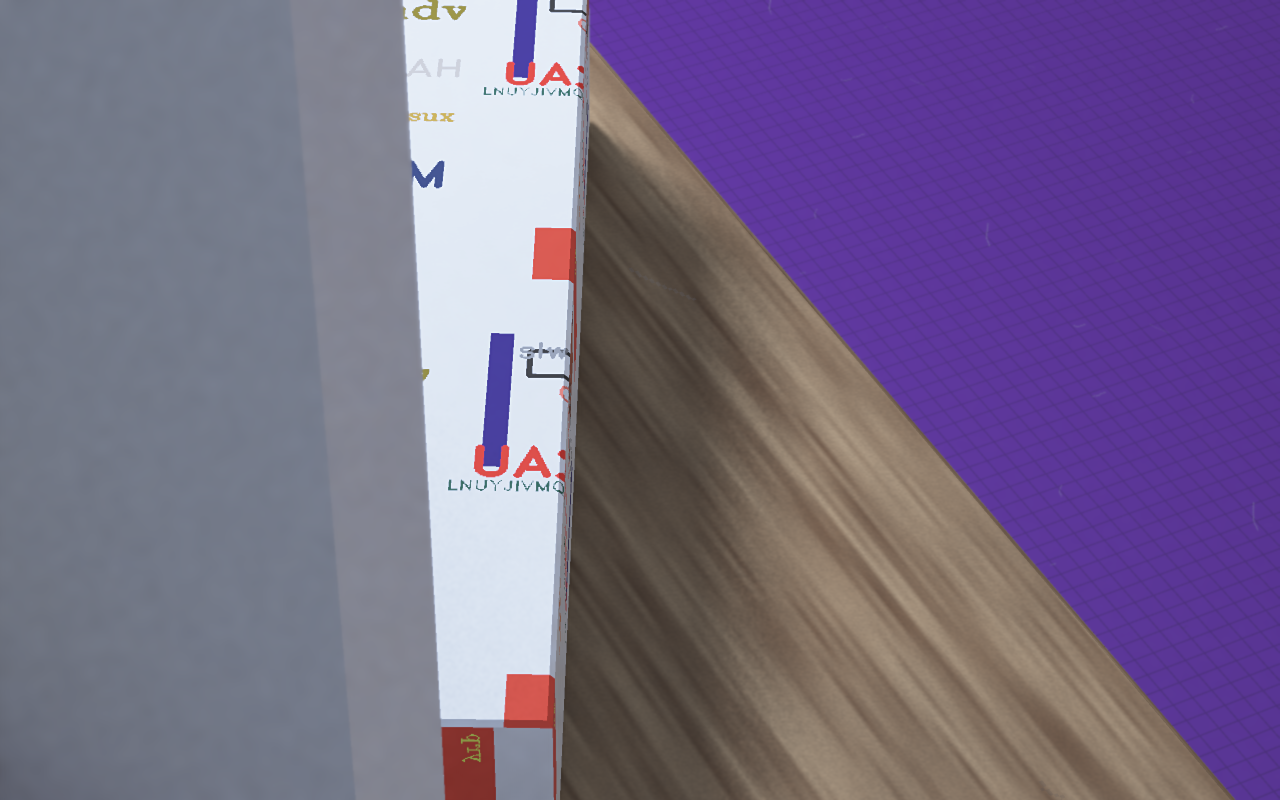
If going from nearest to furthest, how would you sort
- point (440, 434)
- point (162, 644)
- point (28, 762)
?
point (162, 644), point (28, 762), point (440, 434)

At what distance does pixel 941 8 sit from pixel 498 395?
5.749 ft

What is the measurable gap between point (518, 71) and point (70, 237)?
0.30m

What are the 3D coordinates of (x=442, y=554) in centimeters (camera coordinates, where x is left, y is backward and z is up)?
(2.9, -44.7, -2.3)

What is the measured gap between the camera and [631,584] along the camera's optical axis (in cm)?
49.8

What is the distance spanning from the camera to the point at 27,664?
294 mm

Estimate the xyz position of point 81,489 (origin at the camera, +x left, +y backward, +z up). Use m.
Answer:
(0.050, -0.269, -0.008)

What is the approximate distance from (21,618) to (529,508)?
17.1 centimetres

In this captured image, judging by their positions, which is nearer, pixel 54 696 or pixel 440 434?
pixel 54 696

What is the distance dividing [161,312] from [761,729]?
0.24m

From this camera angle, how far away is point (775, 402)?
1.750ft

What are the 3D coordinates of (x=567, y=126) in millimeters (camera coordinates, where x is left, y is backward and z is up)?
(13, -529, 48)

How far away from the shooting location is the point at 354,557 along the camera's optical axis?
25.3cm

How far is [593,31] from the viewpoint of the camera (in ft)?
7.09

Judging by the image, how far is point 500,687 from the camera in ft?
1.40

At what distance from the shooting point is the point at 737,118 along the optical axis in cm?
208.1

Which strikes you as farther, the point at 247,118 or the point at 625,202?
the point at 625,202

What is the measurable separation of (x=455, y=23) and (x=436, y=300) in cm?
8.1

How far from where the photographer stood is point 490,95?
536 millimetres

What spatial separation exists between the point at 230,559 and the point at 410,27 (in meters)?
0.30

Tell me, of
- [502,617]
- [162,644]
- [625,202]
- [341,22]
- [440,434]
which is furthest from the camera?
[625,202]

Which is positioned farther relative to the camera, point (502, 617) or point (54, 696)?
point (502, 617)

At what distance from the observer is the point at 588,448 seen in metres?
0.52
